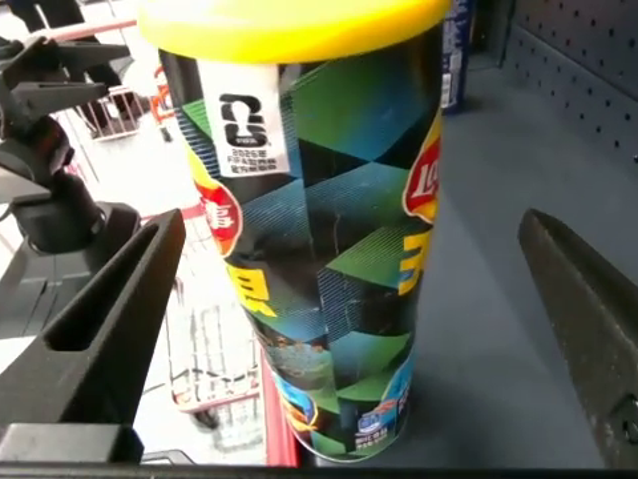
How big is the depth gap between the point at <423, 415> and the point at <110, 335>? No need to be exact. 15 centimetres
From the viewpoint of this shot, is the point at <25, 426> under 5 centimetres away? no
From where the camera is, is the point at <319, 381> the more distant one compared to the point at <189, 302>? no
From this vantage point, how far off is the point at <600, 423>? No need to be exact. 9 centimetres
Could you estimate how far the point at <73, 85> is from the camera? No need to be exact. 38 centimetres
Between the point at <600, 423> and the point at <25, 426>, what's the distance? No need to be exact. 10 centimetres
